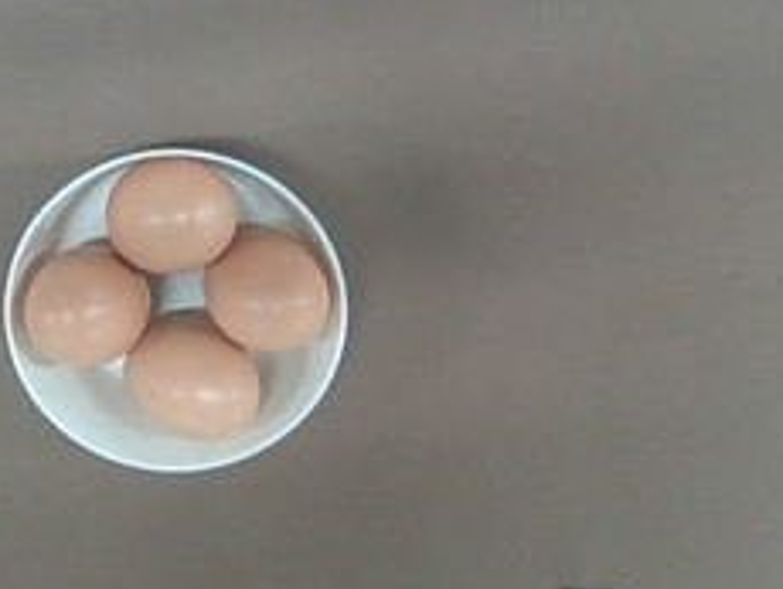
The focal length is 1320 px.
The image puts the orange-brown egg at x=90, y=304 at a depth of 0.455 m.
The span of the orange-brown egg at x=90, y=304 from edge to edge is 0.044 m.
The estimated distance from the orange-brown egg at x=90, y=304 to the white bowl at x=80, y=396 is 0.041 m.
